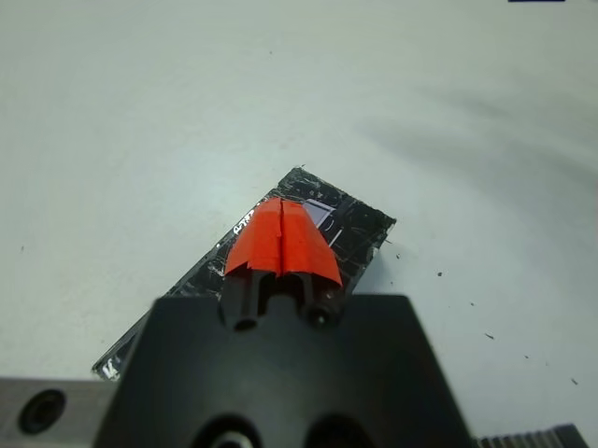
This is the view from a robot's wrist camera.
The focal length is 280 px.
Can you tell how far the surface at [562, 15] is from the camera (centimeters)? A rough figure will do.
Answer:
I'd estimate 36 cm.
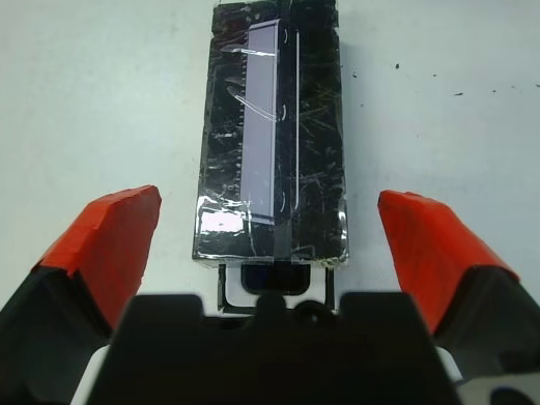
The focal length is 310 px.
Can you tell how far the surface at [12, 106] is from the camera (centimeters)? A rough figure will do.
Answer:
I'd estimate 19 cm.
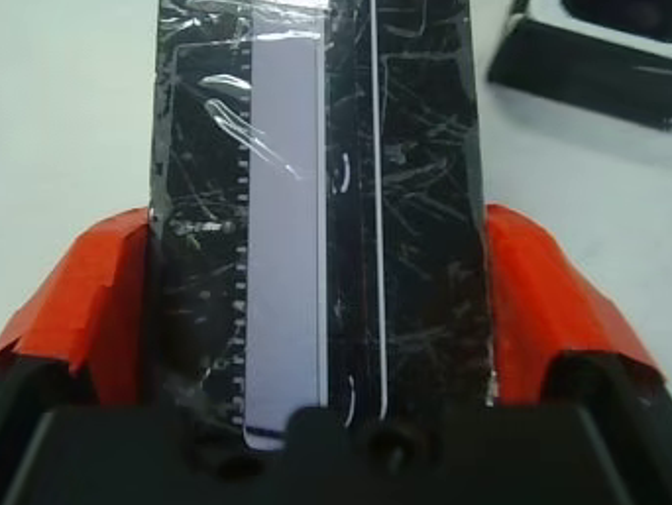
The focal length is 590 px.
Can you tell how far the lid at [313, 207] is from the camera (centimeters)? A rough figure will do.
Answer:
I'd estimate 11 cm.
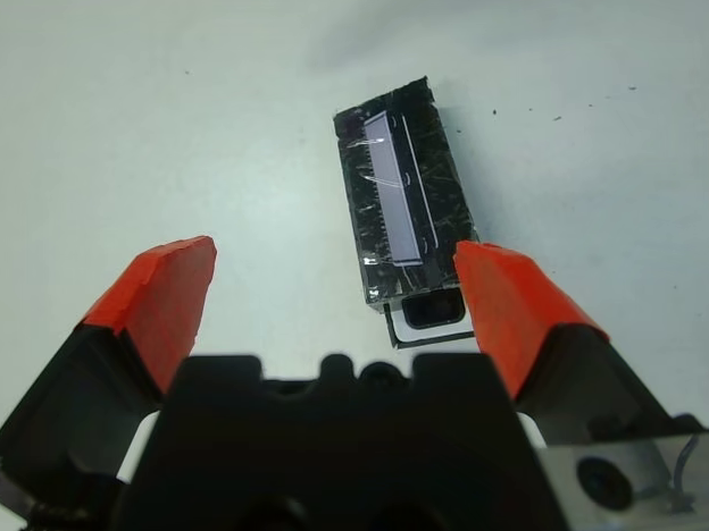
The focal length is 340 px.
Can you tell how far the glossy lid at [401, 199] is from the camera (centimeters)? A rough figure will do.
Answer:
I'd estimate 18 cm.
